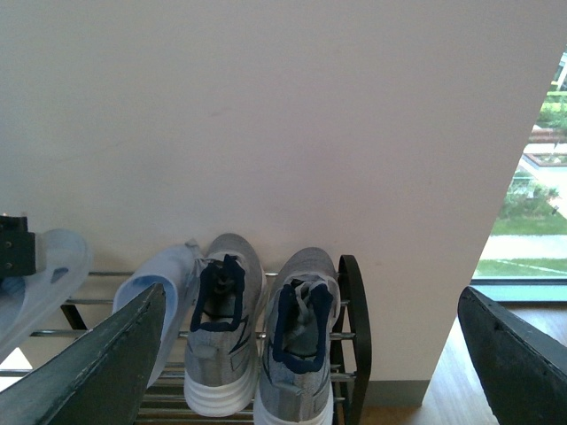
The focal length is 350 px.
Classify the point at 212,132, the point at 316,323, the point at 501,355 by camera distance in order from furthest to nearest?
the point at 212,132 > the point at 316,323 > the point at 501,355

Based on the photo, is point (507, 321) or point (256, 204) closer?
point (507, 321)

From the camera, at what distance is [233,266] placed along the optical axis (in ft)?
1.398

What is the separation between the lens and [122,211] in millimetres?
561

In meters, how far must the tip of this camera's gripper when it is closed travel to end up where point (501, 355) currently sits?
0.048

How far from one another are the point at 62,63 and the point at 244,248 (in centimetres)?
34.4

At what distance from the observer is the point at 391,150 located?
510 mm

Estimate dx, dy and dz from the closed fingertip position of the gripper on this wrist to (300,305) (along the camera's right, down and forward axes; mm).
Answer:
(10, 73, 279)

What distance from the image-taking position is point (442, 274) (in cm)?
62.2

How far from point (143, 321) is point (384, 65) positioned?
18.07 inches

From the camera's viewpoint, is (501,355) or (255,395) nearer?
(501,355)

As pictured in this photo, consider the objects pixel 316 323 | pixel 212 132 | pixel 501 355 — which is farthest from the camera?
pixel 212 132

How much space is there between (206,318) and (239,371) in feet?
0.234

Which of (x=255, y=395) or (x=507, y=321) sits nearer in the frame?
(x=507, y=321)

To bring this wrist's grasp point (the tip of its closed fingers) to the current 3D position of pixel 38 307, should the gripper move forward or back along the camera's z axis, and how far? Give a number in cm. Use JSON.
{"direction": "forward", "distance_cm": 26.4}

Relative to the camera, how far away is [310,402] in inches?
14.08

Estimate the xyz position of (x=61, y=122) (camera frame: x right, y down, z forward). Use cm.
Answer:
(-31.2, -13.2, 49.1)

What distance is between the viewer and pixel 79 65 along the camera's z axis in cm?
45.3

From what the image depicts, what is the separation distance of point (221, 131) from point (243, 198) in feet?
0.357

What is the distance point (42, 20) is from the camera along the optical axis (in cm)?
42.7

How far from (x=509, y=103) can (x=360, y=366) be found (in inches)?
15.82

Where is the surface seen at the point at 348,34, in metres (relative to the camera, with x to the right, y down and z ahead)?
(0.080, -0.225, 0.433)

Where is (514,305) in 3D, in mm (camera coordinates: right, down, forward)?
(863, 334, 1310)

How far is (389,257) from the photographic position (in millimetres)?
601

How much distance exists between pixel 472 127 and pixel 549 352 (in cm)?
49.5

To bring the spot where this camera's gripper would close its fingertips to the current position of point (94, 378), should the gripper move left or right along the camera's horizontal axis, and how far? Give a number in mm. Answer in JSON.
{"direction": "left", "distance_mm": 44}

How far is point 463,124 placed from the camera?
0.490 metres
